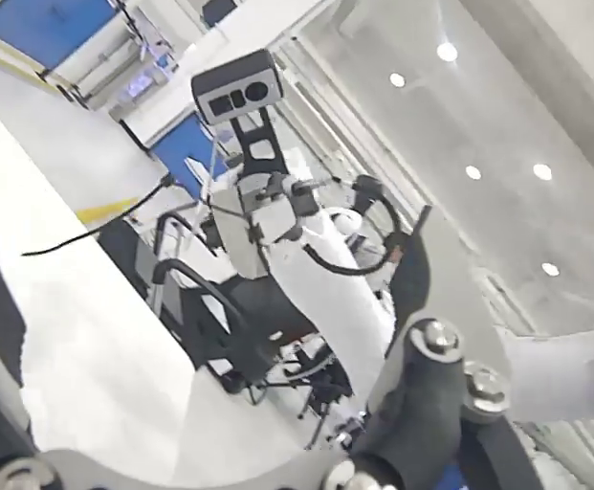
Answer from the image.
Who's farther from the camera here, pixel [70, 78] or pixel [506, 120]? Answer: Pixel [506, 120].
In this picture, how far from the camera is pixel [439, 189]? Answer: 18.3 feet.
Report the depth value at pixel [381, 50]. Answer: 17.2 feet.
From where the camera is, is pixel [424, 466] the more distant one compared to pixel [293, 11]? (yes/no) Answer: No.
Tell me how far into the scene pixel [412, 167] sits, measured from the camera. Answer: 18.2 feet.
